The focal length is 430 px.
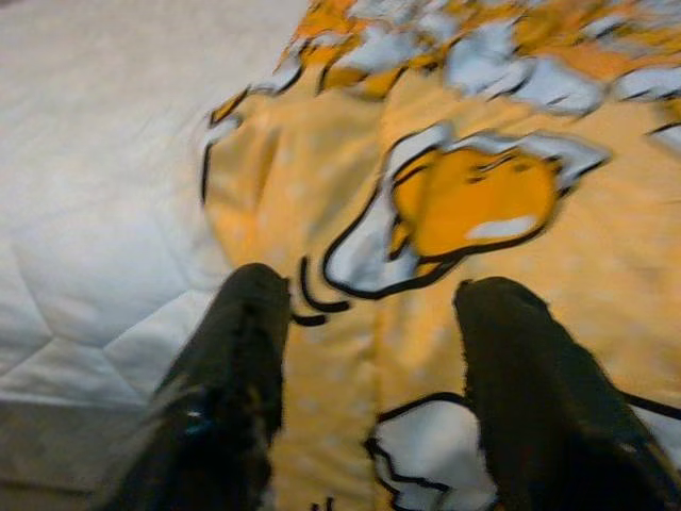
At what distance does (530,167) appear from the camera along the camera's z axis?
1.098 ft

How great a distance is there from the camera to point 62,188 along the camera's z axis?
1.281 feet

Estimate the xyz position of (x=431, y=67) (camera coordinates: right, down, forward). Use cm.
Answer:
(10.2, -20.4, 47.2)

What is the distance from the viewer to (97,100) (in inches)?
20.94

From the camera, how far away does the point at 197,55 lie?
25.36 inches

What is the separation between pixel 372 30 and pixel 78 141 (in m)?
0.41

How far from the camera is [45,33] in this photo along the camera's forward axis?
2.567ft

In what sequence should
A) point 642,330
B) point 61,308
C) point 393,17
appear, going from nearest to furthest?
point 642,330 < point 61,308 < point 393,17

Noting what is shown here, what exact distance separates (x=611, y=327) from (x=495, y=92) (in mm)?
278

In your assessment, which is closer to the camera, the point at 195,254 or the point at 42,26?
the point at 195,254

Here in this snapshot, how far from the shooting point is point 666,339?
0.26 meters

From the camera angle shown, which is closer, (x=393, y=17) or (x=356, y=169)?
(x=356, y=169)

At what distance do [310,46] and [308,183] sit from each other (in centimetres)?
40.7

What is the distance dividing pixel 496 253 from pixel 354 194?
103mm

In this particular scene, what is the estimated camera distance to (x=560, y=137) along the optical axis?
370 mm

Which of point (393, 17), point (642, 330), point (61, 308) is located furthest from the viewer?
point (393, 17)

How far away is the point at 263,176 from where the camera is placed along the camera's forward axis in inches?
11.66

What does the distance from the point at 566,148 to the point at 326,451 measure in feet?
0.99

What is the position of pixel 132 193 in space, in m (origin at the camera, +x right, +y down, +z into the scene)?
(-0.181, -0.053, 0.378)

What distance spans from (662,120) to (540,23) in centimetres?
28.4

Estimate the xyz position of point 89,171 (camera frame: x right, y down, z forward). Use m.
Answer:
(-0.235, -0.077, 0.407)

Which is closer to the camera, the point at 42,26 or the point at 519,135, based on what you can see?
the point at 519,135

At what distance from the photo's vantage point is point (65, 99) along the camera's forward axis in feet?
1.77
